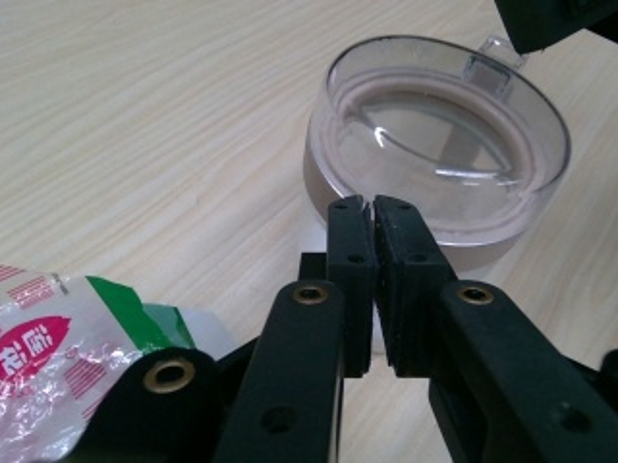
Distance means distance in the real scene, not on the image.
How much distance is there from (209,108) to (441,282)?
0.232 meters

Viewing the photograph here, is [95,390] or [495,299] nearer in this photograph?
[495,299]

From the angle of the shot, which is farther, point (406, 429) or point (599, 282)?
point (599, 282)

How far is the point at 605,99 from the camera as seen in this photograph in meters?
0.317

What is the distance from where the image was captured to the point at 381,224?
0.097 meters

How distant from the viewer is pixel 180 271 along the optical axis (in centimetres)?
20.5

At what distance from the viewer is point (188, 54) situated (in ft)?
0.999

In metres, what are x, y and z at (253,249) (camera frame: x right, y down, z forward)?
(-0.027, 0.009, 0.215)

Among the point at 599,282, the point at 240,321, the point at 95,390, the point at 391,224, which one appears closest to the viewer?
the point at 391,224

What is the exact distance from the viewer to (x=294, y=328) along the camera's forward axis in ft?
0.218

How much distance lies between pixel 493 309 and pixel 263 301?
0.142 meters

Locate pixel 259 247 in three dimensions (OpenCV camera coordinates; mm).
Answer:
(-25, 8, 216)

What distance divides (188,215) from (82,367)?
10.5 cm

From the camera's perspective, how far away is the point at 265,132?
0.869 feet

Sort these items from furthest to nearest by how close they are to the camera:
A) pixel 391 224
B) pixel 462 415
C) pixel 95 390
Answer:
pixel 95 390 > pixel 391 224 > pixel 462 415

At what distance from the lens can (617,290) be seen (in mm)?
214

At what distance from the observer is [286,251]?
21.5cm

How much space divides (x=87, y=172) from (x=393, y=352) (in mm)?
212

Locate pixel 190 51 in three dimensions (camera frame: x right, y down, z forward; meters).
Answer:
(-0.085, -0.130, 0.307)

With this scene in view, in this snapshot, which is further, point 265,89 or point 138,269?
point 265,89

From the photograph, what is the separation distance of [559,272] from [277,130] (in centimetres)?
18.5

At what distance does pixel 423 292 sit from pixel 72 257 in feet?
0.605

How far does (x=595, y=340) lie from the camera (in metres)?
0.197
